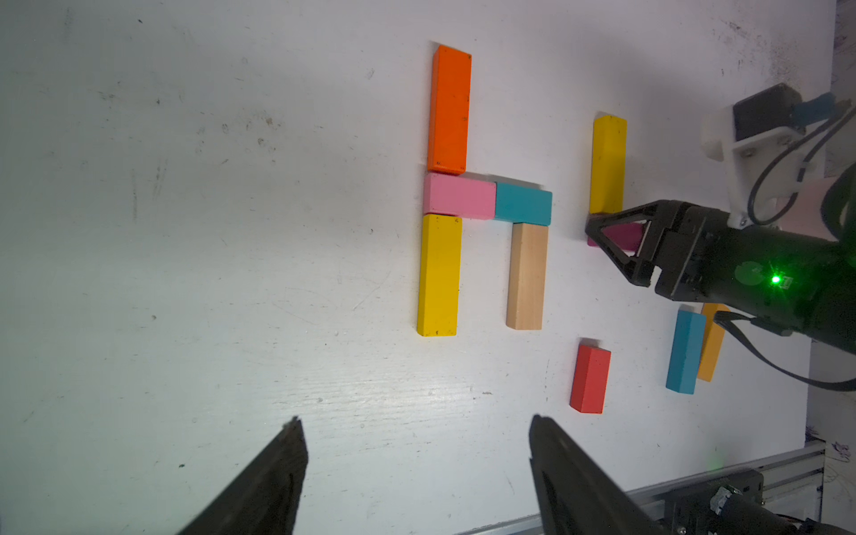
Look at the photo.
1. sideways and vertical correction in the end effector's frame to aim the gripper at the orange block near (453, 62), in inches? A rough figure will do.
1 inch to the right, 4 inches up
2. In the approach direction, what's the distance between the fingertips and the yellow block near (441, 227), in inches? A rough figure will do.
6 inches
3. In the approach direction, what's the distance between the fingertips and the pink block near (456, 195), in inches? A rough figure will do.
7 inches
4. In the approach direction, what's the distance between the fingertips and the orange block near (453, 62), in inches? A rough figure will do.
8 inches
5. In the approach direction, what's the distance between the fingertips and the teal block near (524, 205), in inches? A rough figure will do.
7 inches
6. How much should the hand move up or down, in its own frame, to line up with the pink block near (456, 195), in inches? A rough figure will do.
1 inch up
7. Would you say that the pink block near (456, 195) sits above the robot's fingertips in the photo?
Yes
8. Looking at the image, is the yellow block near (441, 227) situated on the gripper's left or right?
Right
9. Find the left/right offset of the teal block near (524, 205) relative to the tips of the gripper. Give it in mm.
86 millimeters to the right
